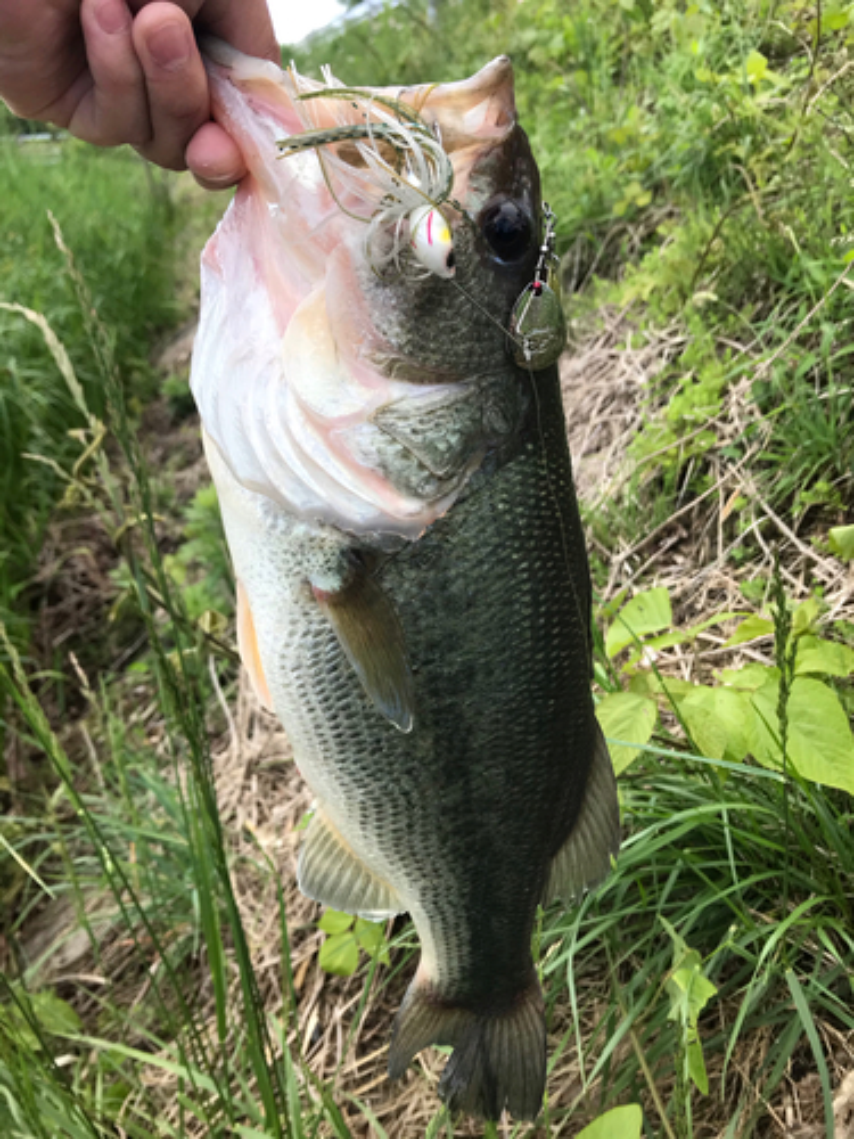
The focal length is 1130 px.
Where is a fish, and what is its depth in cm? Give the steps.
Pixel: (411, 534)
Opposite edges: (347, 87), (493, 1117)
Size in the image = sqrt((493 - 347)**2 + (1117 - 87)**2) = 1040 px
Actual size ~ 39.0 cm
Depth = focal length * actual size / size in the image = 1130 * 39.0 / 1040 = 42.4 cm
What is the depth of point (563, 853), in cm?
48.3
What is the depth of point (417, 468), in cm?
41.7
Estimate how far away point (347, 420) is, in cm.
41.8
